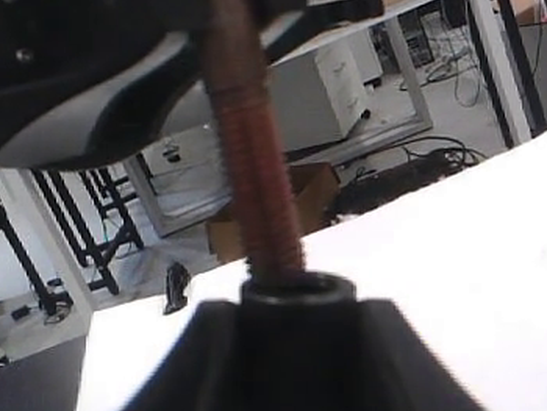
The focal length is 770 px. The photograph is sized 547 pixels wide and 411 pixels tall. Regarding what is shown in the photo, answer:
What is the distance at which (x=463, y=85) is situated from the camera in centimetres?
304.0

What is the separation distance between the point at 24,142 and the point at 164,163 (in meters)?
3.515

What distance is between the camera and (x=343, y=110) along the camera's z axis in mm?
3059

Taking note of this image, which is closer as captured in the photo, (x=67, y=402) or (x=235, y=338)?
(x=235, y=338)

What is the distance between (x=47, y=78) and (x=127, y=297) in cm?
246.0

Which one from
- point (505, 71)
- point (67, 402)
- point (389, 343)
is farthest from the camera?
point (505, 71)

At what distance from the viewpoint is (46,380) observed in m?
0.664

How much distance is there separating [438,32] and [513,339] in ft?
10.288

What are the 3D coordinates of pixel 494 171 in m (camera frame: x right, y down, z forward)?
(0.199, -0.031, 0.683)

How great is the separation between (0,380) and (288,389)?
0.653 m

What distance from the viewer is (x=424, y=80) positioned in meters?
3.317

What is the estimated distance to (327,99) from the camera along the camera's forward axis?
9.761 feet

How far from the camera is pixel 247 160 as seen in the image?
0.359ft

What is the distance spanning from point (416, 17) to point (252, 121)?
3.434m

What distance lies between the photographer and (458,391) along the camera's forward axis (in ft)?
0.302

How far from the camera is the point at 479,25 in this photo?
1.788 meters

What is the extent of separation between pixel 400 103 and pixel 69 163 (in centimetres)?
306.0

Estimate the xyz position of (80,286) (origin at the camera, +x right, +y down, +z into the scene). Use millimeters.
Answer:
(-527, 220, 2142)

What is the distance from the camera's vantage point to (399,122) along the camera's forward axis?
2937 mm

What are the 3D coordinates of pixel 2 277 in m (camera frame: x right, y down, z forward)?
(-0.960, 0.251, 2.788)

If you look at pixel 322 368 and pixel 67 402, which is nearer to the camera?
pixel 322 368

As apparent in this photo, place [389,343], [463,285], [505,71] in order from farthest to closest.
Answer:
[505,71] > [463,285] > [389,343]

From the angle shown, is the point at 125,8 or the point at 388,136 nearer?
the point at 125,8
